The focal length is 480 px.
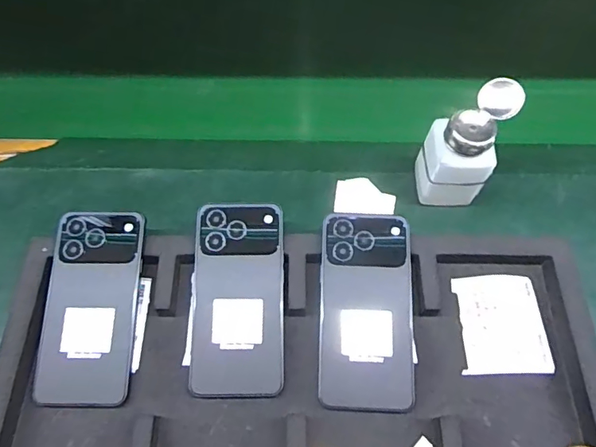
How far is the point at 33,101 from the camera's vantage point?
54.6cm

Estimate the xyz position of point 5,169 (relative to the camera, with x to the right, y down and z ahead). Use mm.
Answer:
(-305, -56, 490)

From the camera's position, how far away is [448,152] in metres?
0.41

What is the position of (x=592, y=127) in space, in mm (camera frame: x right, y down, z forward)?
(358, -117, 585)

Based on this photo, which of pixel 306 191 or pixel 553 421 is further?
pixel 306 191

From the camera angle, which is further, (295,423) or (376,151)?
(376,151)

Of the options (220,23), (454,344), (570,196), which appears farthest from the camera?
(220,23)

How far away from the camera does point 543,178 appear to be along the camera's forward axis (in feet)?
1.59

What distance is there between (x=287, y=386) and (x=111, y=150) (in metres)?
0.30

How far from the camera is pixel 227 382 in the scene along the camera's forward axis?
382 mm

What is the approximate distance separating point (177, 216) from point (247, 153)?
99 mm

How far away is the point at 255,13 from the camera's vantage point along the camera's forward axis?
79.2cm

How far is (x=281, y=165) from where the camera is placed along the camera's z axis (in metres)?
0.50

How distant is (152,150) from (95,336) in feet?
0.67

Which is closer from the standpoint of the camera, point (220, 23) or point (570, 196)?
point (570, 196)

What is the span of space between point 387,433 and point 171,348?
18.8cm

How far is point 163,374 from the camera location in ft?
1.28

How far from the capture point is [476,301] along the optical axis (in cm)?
41.9

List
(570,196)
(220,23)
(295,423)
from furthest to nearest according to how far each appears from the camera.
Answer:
(220,23) > (570,196) > (295,423)

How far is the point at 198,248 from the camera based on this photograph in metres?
0.41

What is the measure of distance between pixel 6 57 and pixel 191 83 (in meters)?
0.54

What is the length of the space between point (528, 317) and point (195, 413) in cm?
29.3

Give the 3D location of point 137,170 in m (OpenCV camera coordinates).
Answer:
(-0.165, -0.054, 0.486)
